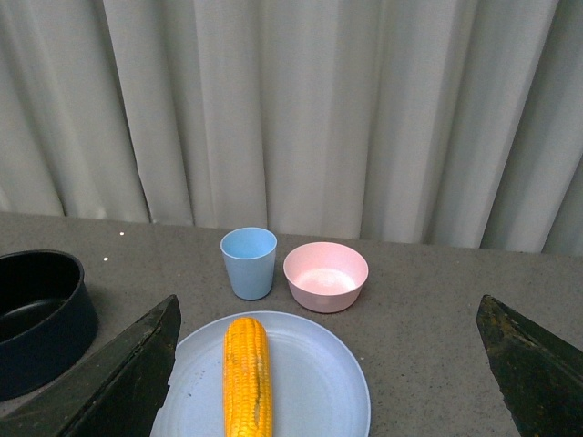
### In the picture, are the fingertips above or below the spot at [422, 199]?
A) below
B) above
A

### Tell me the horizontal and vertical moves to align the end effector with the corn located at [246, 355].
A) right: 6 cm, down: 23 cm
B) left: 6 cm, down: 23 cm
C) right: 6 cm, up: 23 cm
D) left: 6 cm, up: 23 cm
B

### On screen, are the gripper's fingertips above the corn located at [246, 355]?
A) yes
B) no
A

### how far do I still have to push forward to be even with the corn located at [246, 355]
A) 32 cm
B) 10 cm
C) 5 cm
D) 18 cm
D

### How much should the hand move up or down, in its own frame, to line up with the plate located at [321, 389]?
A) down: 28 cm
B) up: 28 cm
A

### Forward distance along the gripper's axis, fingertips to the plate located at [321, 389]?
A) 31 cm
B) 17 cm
B

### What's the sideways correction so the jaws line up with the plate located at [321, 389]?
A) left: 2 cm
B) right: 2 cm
B

